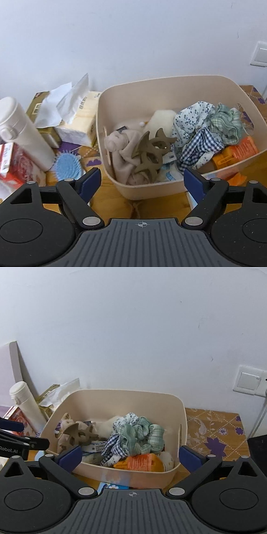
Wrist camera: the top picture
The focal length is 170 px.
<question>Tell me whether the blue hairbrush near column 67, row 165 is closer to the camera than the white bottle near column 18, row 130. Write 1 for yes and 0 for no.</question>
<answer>0</answer>
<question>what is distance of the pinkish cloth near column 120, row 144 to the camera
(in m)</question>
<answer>0.287 m</answer>
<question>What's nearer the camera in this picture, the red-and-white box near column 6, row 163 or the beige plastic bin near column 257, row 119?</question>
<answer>The red-and-white box</answer>
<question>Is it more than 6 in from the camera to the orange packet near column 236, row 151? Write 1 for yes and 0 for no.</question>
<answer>1</answer>
